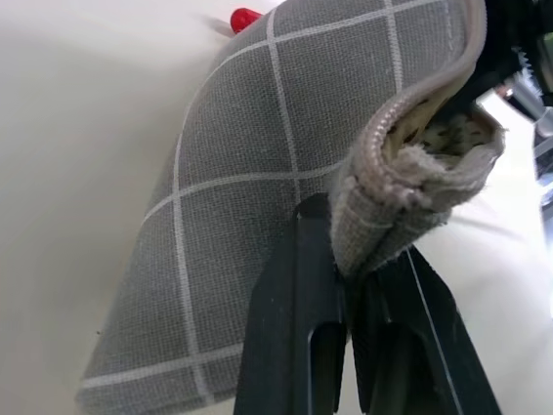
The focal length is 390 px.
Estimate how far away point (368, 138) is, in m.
0.06
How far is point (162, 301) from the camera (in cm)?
8.9
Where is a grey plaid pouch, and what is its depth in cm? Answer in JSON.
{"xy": [354, 63], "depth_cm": 10.4}
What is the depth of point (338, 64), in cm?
10.6
